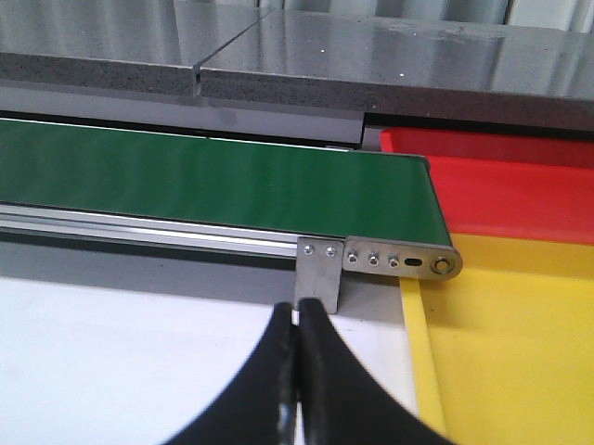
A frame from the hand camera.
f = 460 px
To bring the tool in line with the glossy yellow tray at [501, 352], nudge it right.
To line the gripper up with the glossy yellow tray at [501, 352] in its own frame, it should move 0.142 m to the right and 0.136 m down.
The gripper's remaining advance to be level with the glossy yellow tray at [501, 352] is 0.172 m.
